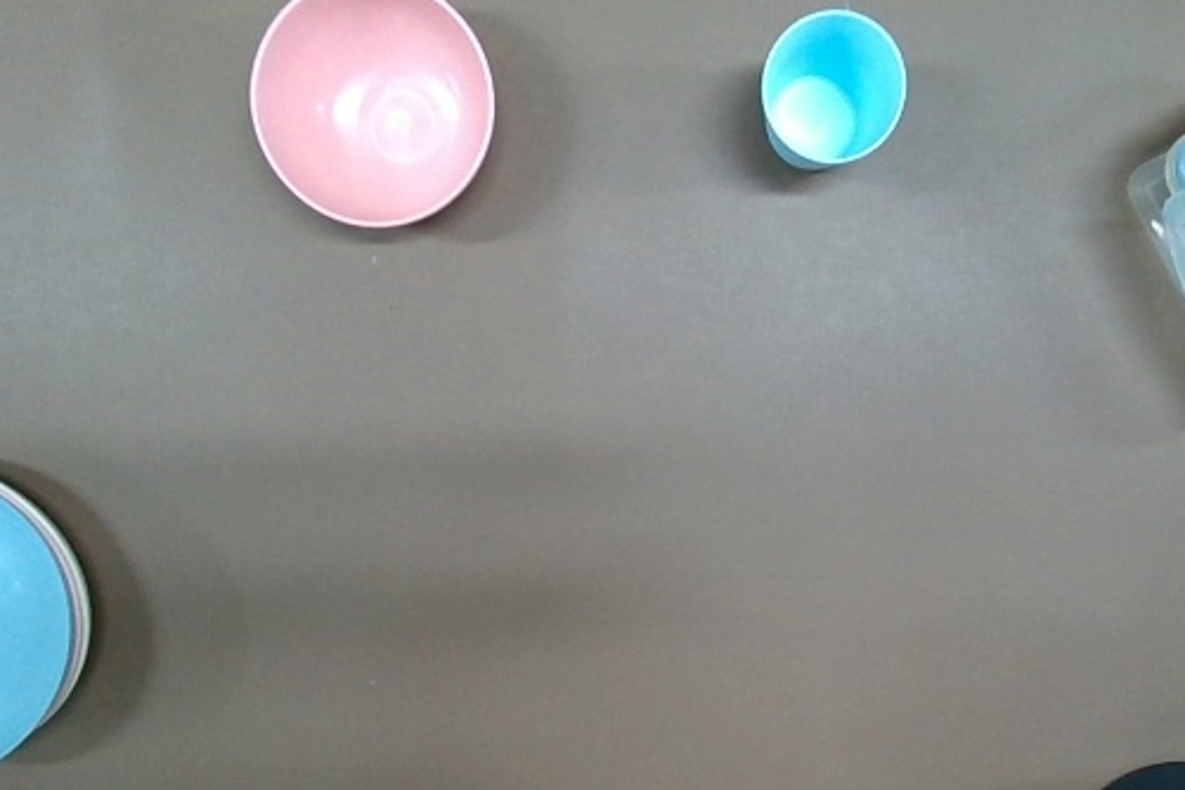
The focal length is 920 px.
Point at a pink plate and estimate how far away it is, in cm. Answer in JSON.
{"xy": [370, 74], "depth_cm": 54.4}
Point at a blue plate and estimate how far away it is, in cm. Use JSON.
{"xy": [8, 606], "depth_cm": 58.1}
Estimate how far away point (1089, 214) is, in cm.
57.4
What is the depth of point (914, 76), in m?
0.561
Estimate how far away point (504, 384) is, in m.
0.587
